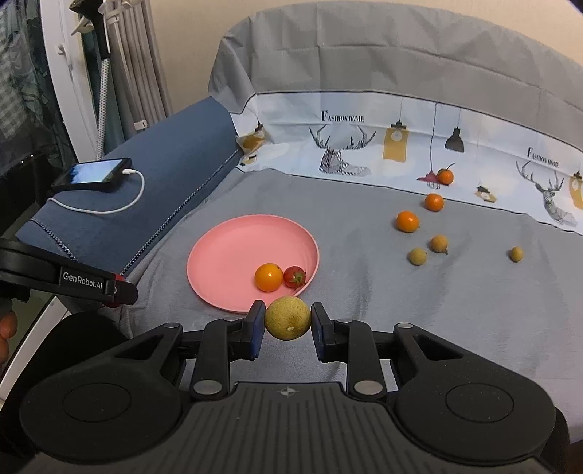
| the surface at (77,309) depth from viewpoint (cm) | 31 |
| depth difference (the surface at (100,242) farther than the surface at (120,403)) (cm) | 28 |
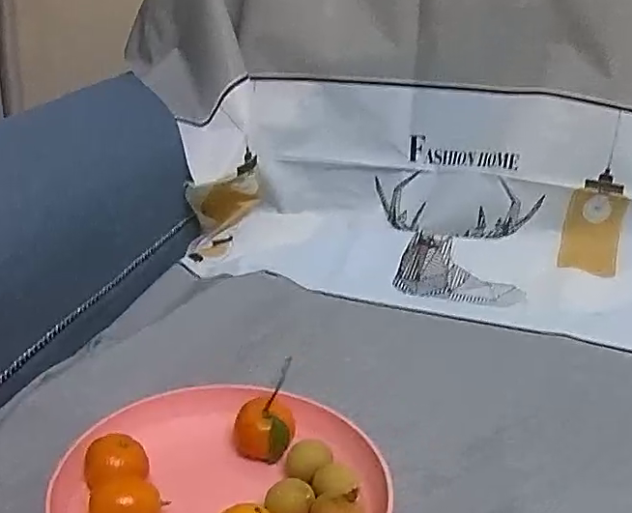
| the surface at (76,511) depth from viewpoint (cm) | 39 |
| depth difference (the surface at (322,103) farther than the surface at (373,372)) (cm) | 22 |
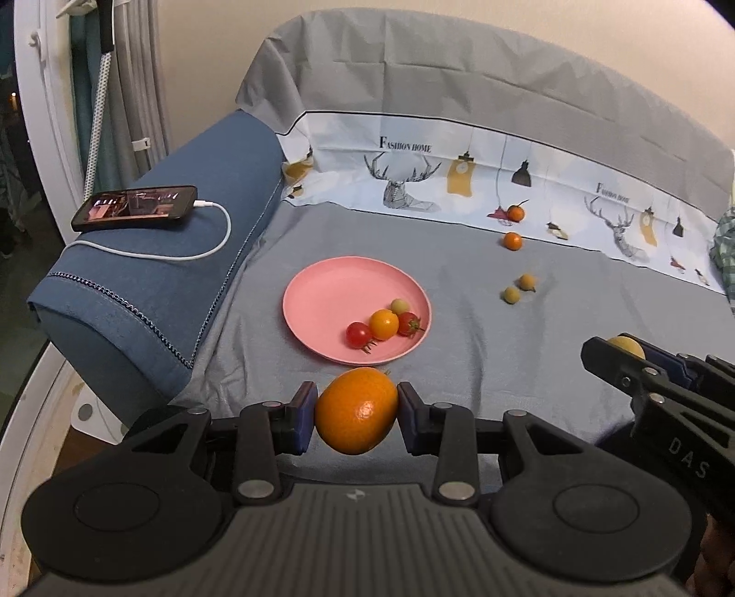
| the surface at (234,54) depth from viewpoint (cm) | 74 |
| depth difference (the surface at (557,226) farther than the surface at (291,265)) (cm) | 19 |
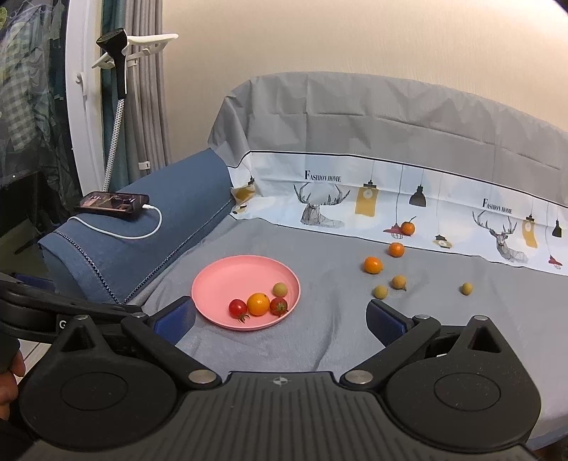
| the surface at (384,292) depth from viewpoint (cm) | 48 |
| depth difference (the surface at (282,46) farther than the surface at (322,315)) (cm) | 36 |
